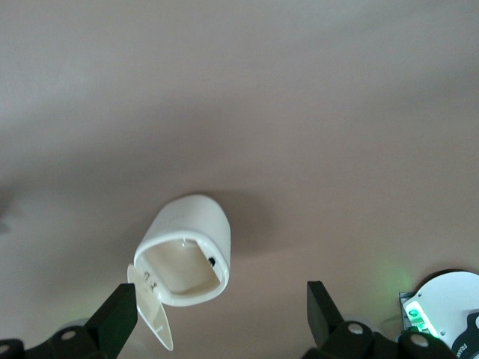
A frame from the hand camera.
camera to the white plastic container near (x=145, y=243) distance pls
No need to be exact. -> Roughly 406 millimeters
